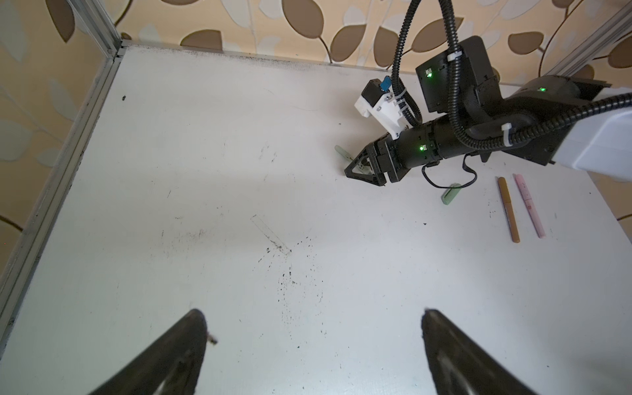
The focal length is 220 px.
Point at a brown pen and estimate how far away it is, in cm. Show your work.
Position in the image: (509, 211)
Opposite edges: (500, 176), (517, 243)
Size in pixels = √((517 − 500)² + (243 − 176)²) = 69 px
Real size ≈ 13.7 cm
Depth = focal length × real size / size in pixels = 220 × 13.7 / 69 = 43.7 cm
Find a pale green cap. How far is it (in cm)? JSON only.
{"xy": [450, 193], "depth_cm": 44.7}
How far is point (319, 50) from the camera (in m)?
0.553
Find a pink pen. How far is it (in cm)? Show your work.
Position in the image: (529, 205)
Opposite edges: (517, 174), (543, 237)
Size in pixels = √((543 − 517)² + (237 − 174)²) = 68 px
Real size ≈ 13.7 cm
Depth = focal length × real size / size in pixels = 220 × 13.7 / 68 = 44.3 cm
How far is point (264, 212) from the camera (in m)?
0.376
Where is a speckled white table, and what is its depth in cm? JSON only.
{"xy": [153, 178], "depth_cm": 37.3}
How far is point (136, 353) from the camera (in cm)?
27.8
